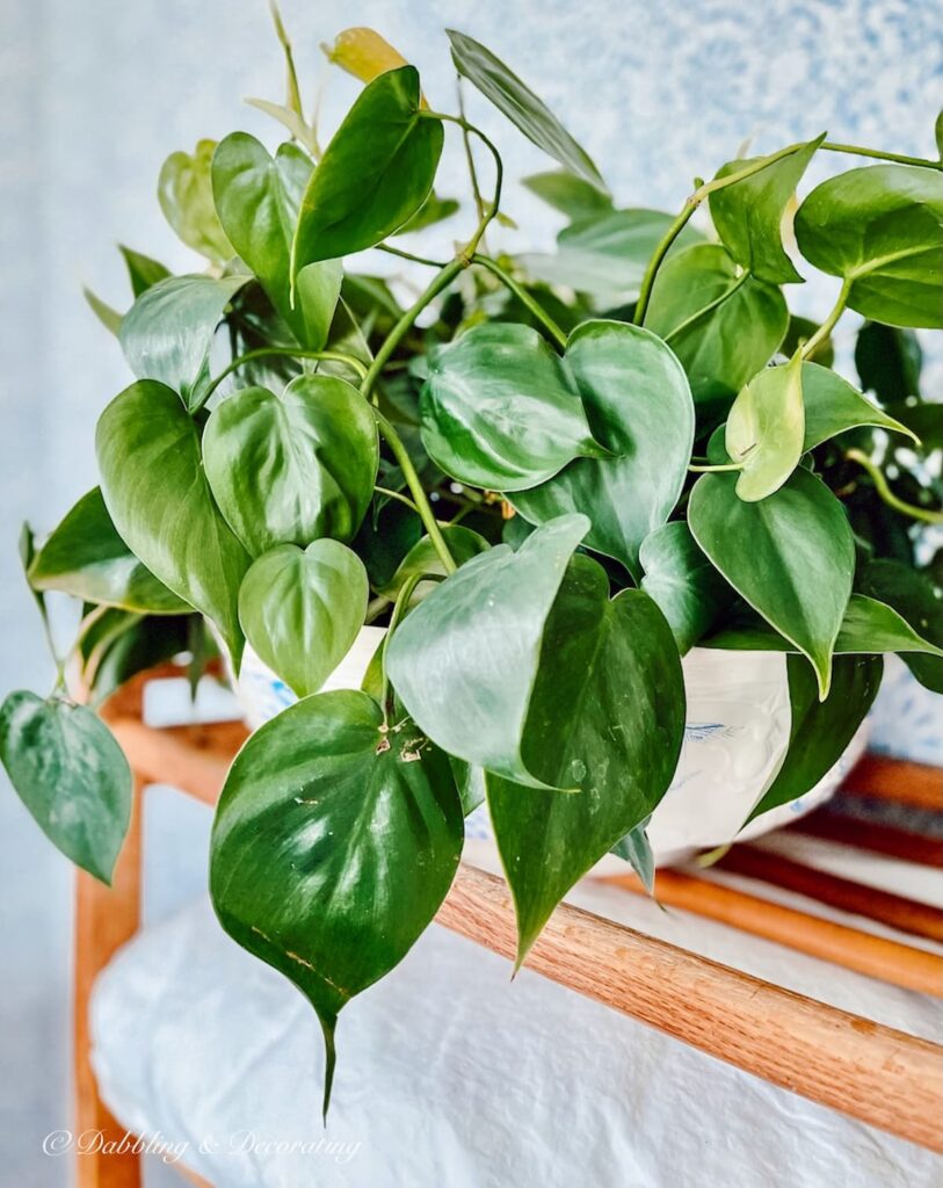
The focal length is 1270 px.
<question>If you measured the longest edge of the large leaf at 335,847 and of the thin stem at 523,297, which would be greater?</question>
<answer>large leaf</answer>
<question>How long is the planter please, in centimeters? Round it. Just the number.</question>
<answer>23</answer>
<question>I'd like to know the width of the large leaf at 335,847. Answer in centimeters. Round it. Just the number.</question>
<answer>7</answer>
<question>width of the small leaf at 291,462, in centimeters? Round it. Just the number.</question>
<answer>6</answer>
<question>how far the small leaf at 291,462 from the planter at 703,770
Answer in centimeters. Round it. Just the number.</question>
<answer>20</answer>
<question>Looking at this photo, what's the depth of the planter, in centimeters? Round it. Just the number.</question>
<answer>49</answer>
